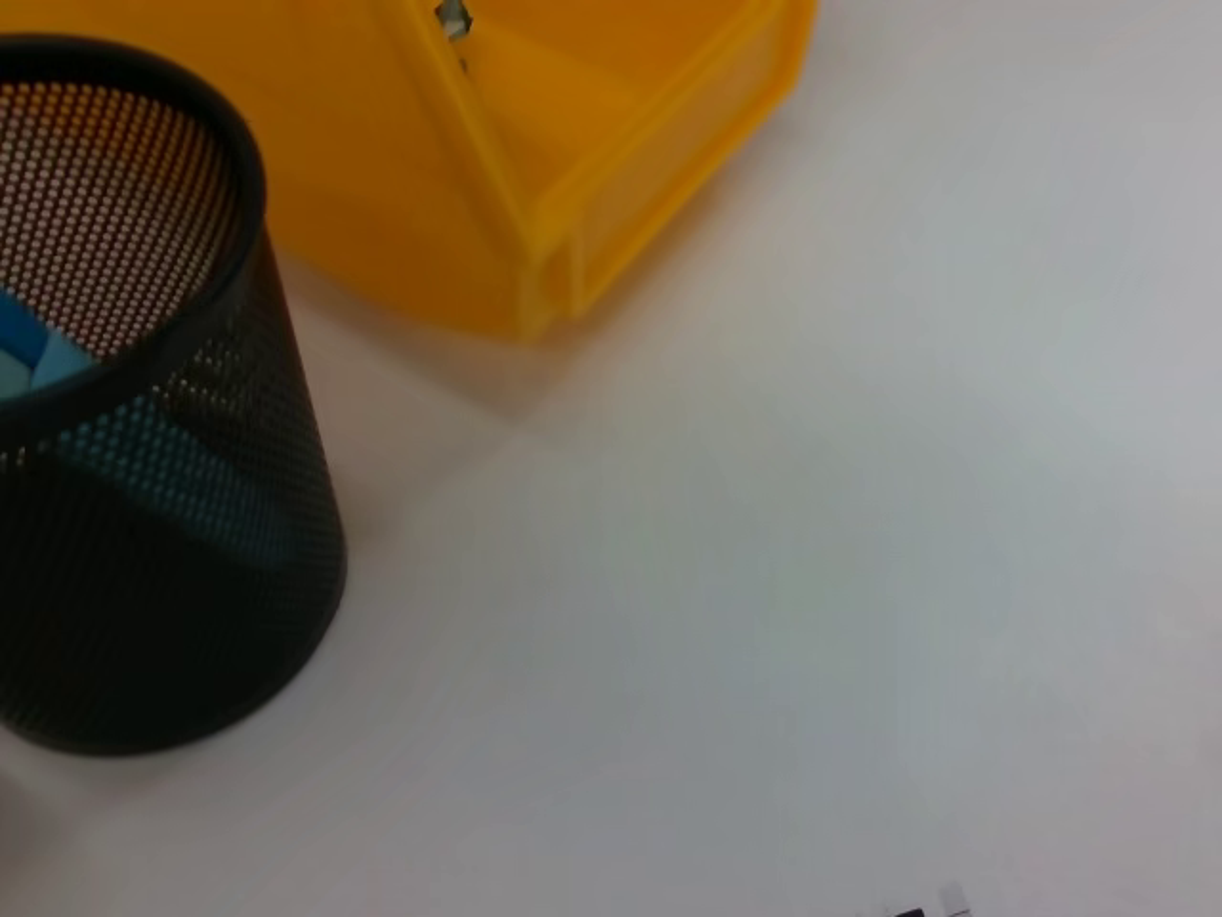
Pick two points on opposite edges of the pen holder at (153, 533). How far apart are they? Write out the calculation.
Actual size ≈ 12.5 cm
Opposite edges: (172, 63), (172, 746)
Apparent size = 746 - 63 = 683 px
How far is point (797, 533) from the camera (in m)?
0.264
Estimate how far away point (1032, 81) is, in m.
0.366
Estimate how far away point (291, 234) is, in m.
0.291
